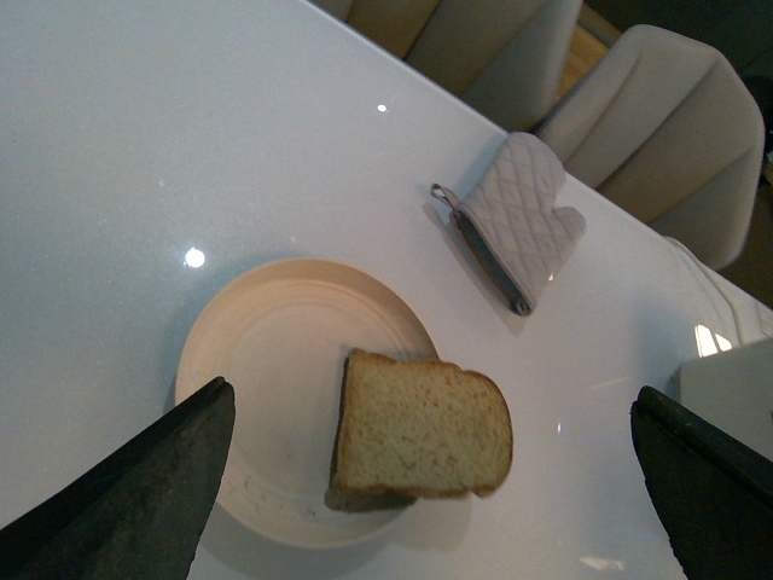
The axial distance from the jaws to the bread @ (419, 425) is 19 centimetres.
